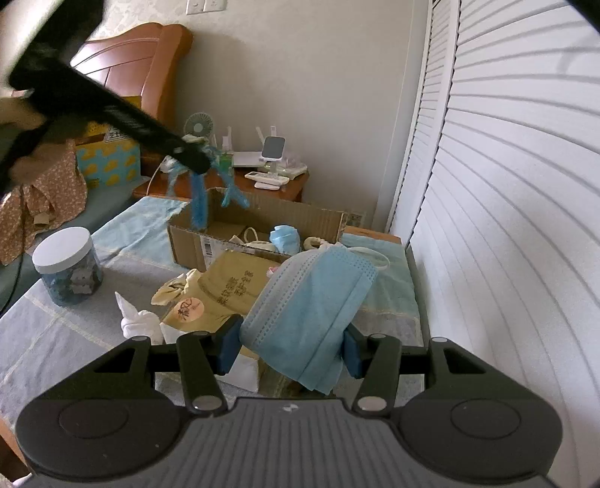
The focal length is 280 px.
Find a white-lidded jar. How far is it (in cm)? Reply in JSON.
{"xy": [65, 259], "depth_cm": 26.6}
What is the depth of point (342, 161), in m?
0.975
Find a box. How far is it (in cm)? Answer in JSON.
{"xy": [194, 248], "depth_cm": 35.4}
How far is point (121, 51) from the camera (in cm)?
76.8
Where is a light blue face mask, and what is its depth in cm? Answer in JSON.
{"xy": [299, 319], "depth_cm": 12.3}
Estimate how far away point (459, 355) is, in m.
0.074
